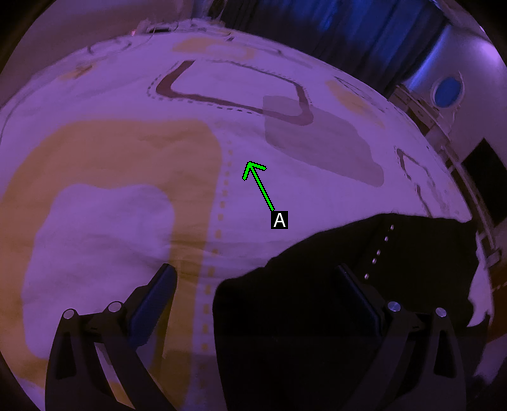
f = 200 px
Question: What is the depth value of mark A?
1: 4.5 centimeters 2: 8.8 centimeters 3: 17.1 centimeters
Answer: 3: 17.1 centimeters

